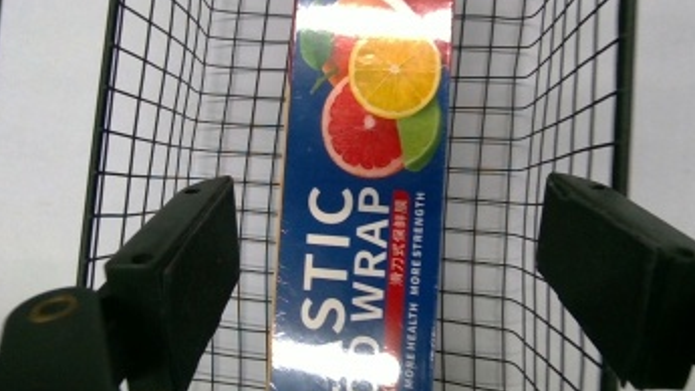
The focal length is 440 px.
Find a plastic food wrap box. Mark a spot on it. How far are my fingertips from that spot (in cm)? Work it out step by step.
Where the fingertips would meet: at (386, 196), depth ≈ 11.2 cm
Plastic food wrap box: at (369, 180), depth ≈ 13.6 cm
Ahead = object depth − fingertip depth = 13.6 − 11.2 = 2.4 cm
Right of the fingertips ≈ -0.3 cm
Down from the fingertips ≈ -0.4 cm
Straight-line distance = √(ahead² + right² + down²) = √(2.4² + (-0.3)² + (-0.4)²) = 2.5 cm
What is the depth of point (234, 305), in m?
0.203
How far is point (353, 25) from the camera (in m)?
0.140
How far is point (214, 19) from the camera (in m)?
0.214
